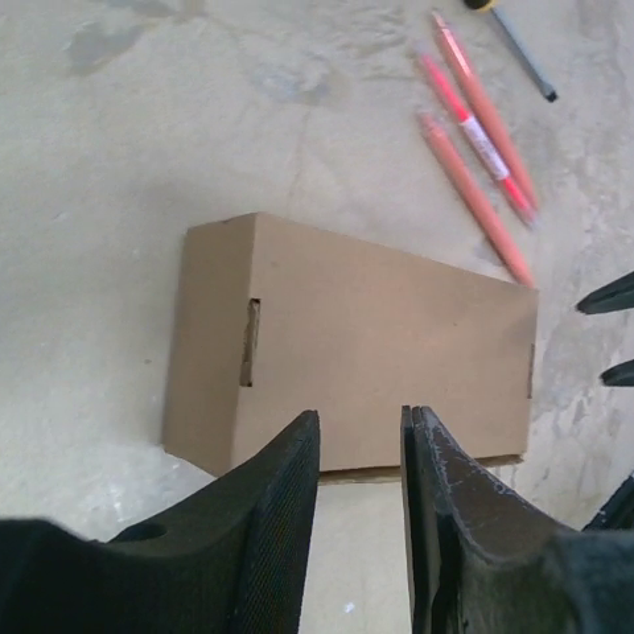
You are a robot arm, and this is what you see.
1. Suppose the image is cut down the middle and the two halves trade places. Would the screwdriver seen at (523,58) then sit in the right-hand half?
no
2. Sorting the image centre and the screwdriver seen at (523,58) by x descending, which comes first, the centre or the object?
the object
